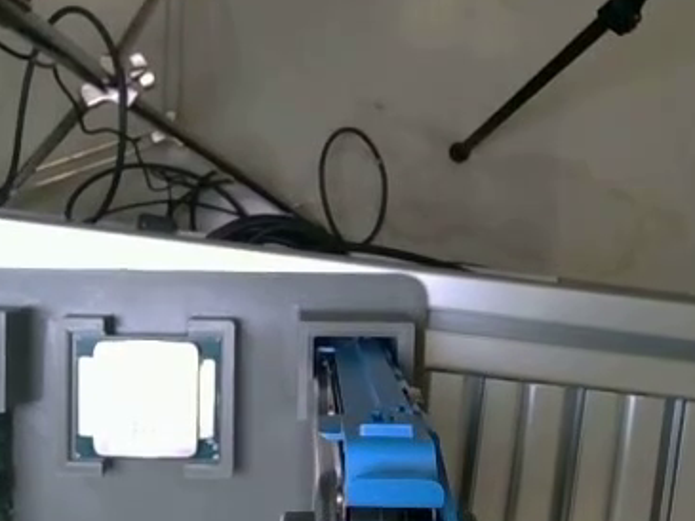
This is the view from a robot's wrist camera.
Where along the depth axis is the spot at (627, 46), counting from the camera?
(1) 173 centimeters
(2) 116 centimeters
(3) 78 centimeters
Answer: (2) 116 centimeters
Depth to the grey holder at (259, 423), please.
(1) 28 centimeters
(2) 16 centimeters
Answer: (1) 28 centimeters
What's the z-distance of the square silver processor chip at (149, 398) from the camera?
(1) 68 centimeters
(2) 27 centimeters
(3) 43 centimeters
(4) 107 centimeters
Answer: (2) 27 centimeters
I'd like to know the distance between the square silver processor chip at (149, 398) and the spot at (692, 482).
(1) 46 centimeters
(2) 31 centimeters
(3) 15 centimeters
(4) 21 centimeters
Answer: (4) 21 centimeters
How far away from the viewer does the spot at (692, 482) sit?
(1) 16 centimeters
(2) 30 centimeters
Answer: (2) 30 centimeters
